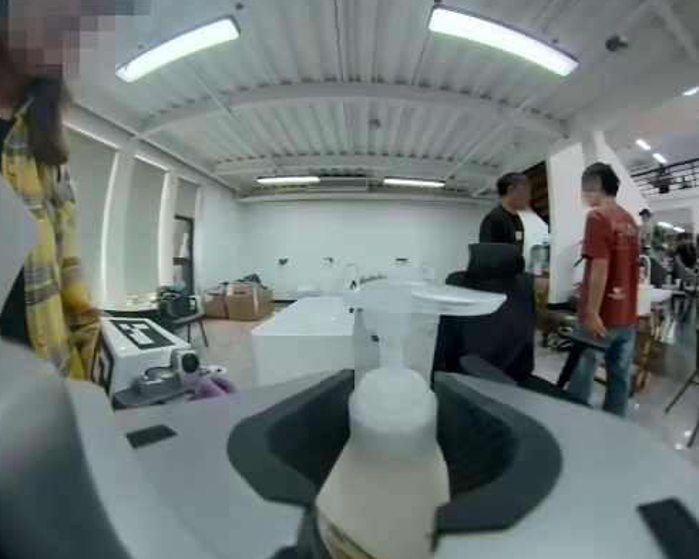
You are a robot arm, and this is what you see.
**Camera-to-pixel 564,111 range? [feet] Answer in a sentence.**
It's about 4.4 ft away.

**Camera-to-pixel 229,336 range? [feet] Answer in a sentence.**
It's about 11.0 ft away.

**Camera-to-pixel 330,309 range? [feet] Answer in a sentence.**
It's about 7.3 ft away.

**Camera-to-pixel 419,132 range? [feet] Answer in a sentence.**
It's about 8.8 ft away.

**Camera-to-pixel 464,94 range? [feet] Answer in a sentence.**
It's about 5.6 ft away.

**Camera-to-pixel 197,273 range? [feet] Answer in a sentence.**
It's about 13.4 ft away.

